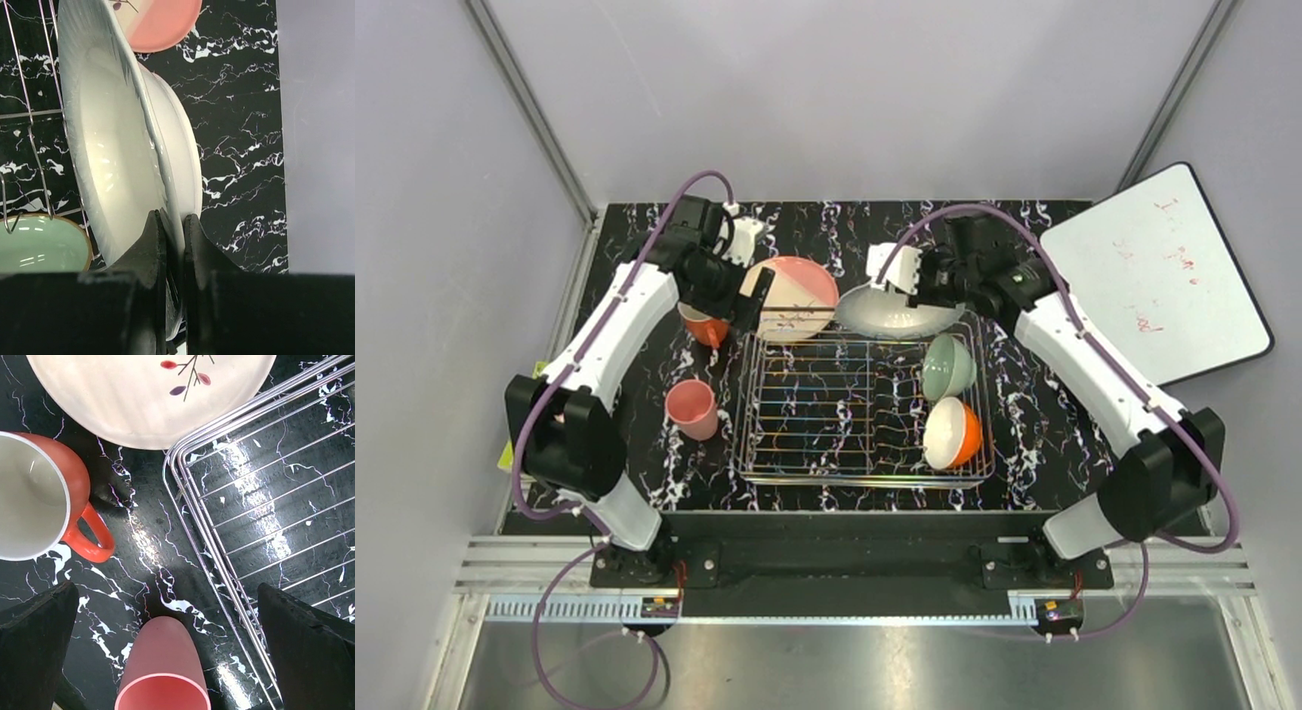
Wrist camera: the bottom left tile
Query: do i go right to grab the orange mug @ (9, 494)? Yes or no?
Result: no
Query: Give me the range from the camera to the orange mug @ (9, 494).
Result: 25.3 centimeters
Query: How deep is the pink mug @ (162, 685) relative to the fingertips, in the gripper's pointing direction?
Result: 1.4 centimeters
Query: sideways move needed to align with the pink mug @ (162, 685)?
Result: 0.9 centimeters to the left
